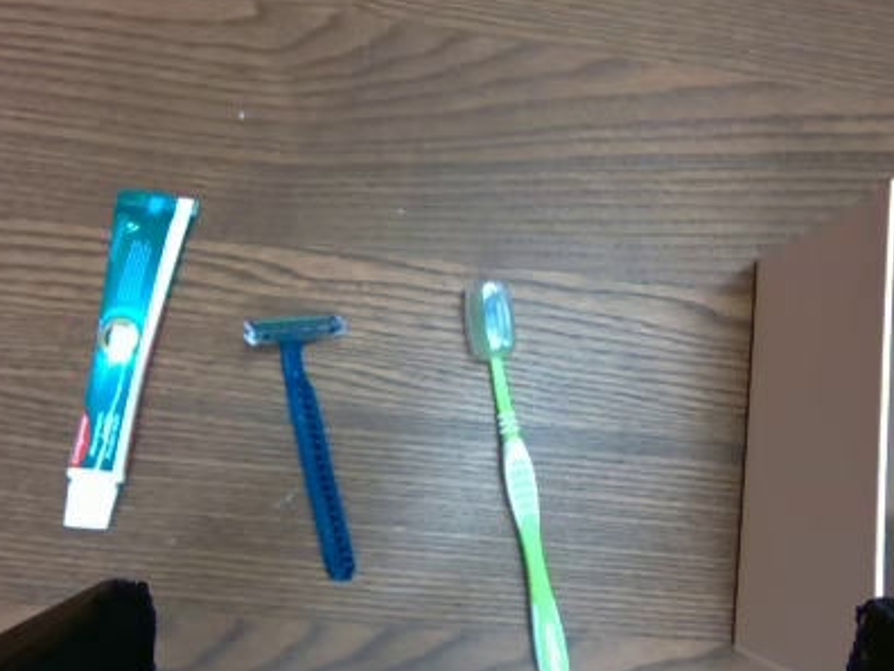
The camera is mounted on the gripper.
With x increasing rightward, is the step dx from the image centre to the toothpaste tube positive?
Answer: no
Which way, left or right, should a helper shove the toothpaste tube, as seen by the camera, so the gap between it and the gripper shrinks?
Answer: right
